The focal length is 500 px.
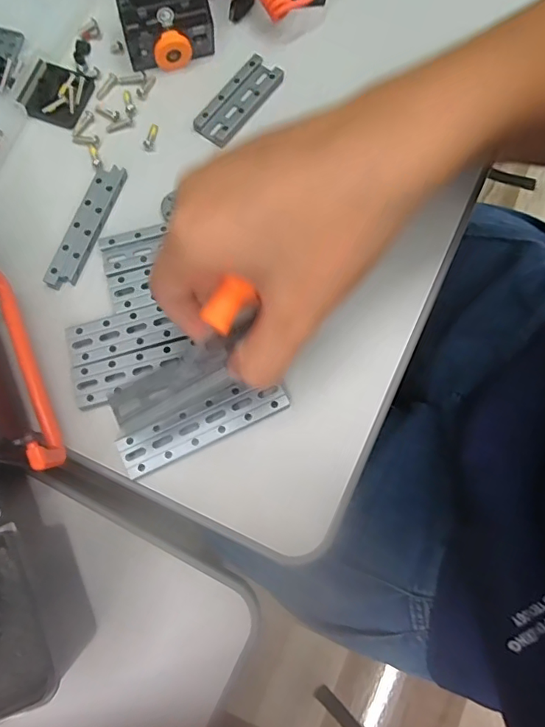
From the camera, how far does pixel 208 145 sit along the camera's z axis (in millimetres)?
327

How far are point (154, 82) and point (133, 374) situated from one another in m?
0.20

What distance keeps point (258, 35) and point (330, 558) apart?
1.282 ft

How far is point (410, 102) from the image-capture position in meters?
0.18

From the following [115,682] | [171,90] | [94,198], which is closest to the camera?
[115,682]

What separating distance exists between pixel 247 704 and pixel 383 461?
57.6 cm

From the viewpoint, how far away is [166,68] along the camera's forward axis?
0.34 m

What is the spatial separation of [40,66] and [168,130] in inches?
3.70

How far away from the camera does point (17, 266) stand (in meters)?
0.29

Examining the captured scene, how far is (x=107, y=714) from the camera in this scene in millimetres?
228

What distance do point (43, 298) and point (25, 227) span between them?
0.05 meters

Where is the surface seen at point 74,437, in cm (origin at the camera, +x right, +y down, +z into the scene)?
(-11.2, 4.2, 26.7)

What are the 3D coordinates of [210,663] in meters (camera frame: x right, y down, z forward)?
(-0.032, 0.154, 0.241)

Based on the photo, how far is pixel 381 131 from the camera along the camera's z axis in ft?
0.59

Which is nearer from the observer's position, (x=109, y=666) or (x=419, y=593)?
(x=109, y=666)

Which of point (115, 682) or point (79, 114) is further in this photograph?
point (79, 114)

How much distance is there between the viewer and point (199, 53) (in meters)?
0.34

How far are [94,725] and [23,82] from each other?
38.2 cm

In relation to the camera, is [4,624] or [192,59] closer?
[4,624]

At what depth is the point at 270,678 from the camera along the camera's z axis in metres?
0.77

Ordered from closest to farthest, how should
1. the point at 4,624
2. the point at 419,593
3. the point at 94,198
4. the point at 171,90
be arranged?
1. the point at 4,624
2. the point at 94,198
3. the point at 171,90
4. the point at 419,593

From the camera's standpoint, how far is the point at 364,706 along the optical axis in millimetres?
768

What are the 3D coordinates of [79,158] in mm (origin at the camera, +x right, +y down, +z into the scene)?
(-125, -130, 319)
